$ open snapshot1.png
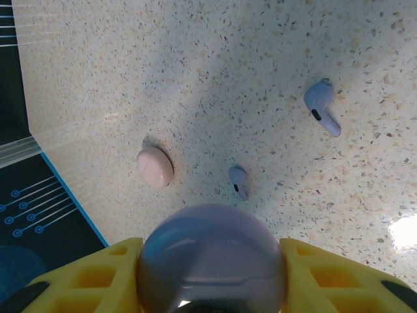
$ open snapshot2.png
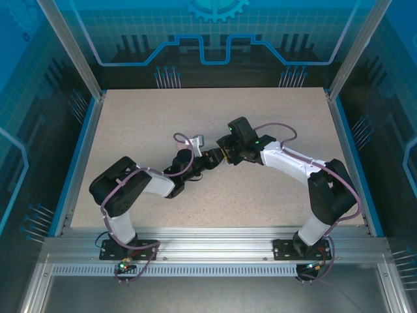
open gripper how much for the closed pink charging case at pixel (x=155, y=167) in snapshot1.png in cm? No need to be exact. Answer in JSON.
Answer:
{"value_cm": 5}
